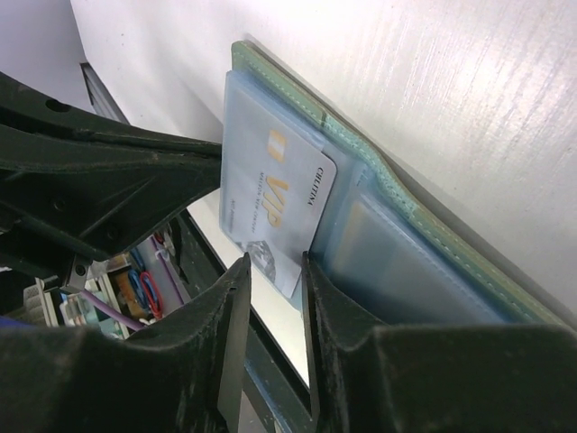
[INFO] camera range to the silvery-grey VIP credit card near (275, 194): 14.0 centimetres.
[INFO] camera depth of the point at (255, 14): 13.0 centimetres.
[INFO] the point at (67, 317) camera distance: 209.8 centimetres.
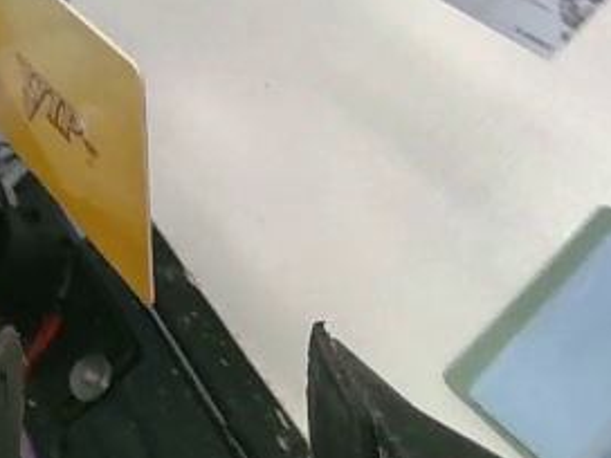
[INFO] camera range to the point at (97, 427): 49.5 centimetres.
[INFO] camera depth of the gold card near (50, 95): 16.7 centimetres.
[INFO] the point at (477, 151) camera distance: 44.5 centimetres.
